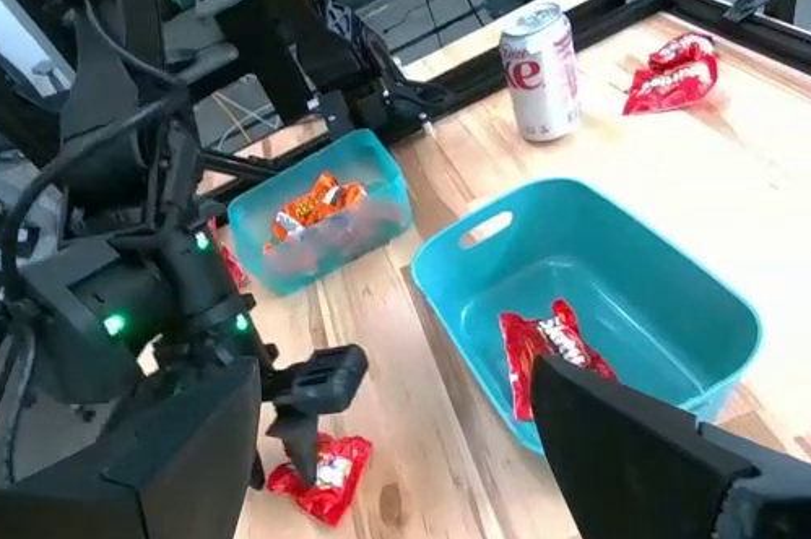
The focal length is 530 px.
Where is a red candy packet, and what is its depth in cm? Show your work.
Pixel: (345, 452)
Edges: (300, 506), (342, 437)
Span in pixels = √((342 - 300)² + (506 - 437)²) = 81 px
Real span ≈ 5.8 cm
Distance from the camera = focal length · real span / span in pixels = 530 · 5.8 / 81 = 38.0 cm
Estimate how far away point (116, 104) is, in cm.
30.0
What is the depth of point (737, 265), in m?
0.38
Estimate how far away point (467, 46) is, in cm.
76.8
